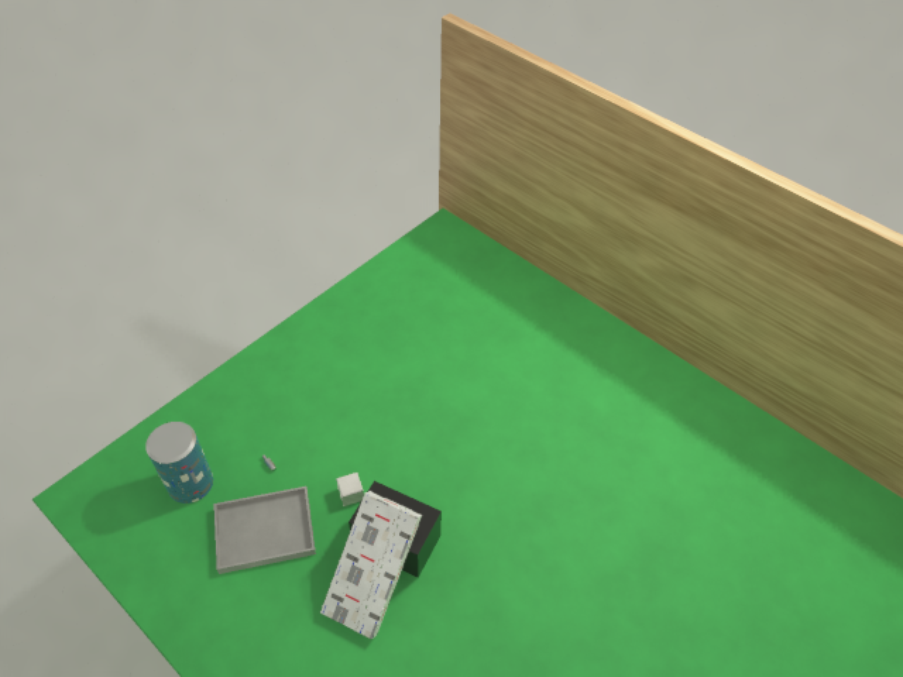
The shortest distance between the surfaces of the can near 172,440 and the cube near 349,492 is 18.3 centimeters.
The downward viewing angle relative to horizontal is 51 deg.
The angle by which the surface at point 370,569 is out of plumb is 51 deg.
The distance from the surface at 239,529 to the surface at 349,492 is 16.2 centimeters.
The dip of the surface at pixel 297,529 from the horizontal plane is 0 deg.
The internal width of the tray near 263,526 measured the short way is 9.4 centimeters.
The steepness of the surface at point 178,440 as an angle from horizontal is 0 deg.
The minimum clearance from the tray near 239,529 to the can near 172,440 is 2.5 centimeters.
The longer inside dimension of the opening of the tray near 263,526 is 12.5 centimeters.
